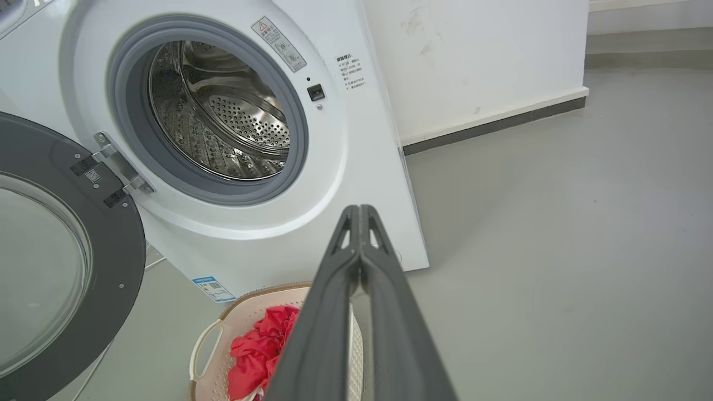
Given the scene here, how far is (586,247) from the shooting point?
59.2 centimetres

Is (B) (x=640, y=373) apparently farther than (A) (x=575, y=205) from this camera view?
No

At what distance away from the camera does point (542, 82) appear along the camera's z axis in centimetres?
93.1

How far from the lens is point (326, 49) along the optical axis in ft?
1.23

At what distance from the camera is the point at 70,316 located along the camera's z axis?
43.8 centimetres

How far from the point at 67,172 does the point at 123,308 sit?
0.862 feet

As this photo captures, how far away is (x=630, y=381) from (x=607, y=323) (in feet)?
0.32

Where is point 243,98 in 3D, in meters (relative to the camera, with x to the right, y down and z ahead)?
(-0.327, -0.295, 0.819)

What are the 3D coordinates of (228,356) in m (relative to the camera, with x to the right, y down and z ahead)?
(-0.258, 0.330, 0.563)

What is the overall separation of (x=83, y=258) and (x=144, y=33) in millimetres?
384

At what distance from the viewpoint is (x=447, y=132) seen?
3.423 ft

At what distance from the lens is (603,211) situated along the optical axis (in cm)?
64.2

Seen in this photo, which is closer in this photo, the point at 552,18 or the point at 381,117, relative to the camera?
the point at 381,117

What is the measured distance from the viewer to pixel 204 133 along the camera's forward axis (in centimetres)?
83.4

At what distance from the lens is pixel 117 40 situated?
0.40 meters

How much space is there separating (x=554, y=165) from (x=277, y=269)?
0.85 m

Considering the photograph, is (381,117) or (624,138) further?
(624,138)
